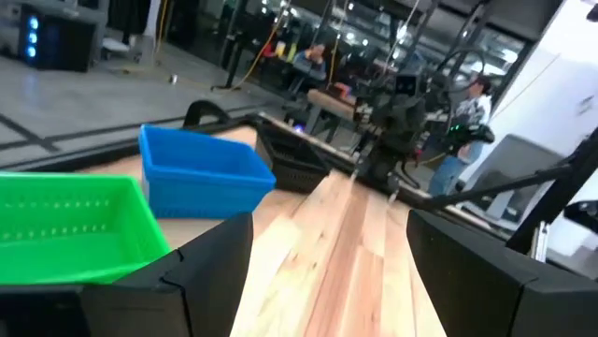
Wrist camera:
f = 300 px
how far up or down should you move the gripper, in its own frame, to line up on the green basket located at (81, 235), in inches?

4.0 inches down

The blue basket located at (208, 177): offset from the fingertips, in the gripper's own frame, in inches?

4.6 inches to the left, 2.6 inches down, 8.7 inches forward

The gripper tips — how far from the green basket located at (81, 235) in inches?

11.3 inches

